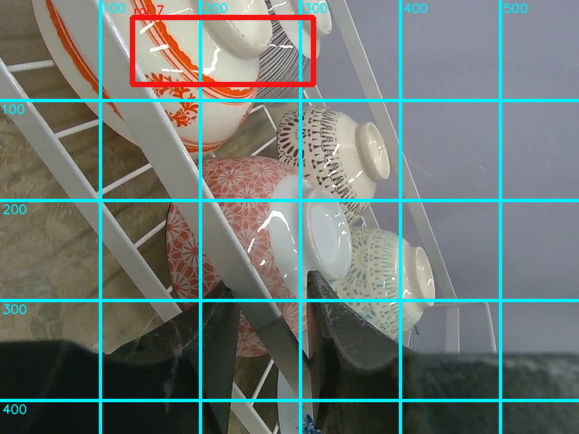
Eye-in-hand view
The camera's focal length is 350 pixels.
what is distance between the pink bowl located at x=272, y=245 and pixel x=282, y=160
Roughly 12.5 centimeters
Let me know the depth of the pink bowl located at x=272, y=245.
Roughly 15.7 centimeters
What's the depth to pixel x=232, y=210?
Roughly 15.7 centimeters
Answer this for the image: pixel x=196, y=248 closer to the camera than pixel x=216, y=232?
No
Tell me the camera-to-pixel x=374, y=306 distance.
Roughly 28.8 centimeters
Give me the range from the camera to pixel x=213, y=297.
Roughly 11.1 centimeters
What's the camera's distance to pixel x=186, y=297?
Roughly 15.7 centimeters
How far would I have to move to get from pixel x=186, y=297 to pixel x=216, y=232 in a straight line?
Roughly 5.5 centimeters
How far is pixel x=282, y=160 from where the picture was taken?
Roughly 26.8 centimeters
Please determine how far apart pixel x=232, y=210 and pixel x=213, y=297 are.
Roughly 5.5 centimeters
